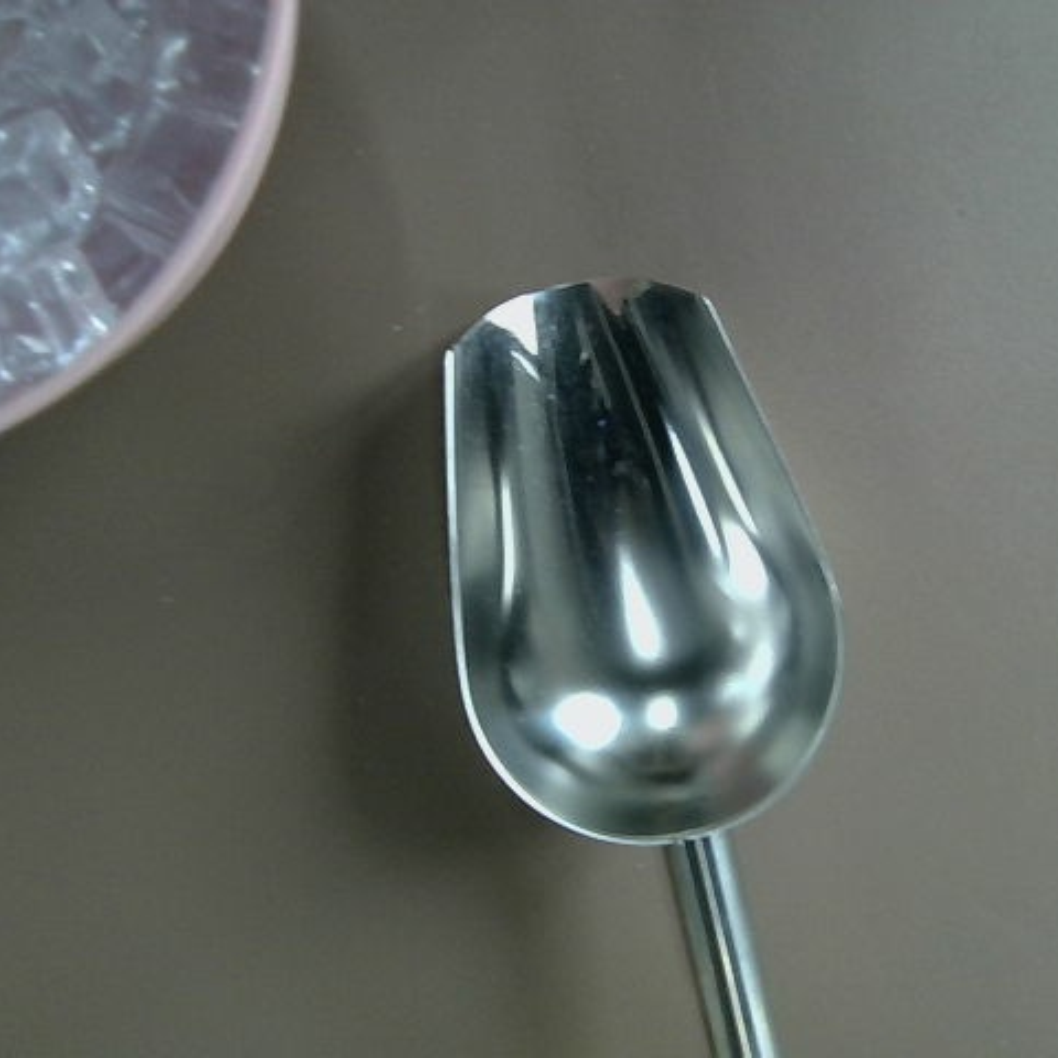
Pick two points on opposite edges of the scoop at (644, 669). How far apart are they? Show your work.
Actual span ~ 10.5 cm
Edge pixels: (462, 675), (839, 664)
Apparent span = sqrt((839 - 462)**2 + (675 - 664)**2) = 377 px
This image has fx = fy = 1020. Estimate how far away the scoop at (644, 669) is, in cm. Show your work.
Depth = focal length * actual span / apparent span = 1020 * 10.5 / 377 = 28.4 cm
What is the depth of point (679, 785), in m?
0.283
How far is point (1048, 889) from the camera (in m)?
0.330
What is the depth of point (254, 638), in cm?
30.3
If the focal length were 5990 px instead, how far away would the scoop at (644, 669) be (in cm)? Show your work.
Depth = focal length * actual span / apparent span = 5990 * 10.5 / 377 = 166.8 cm
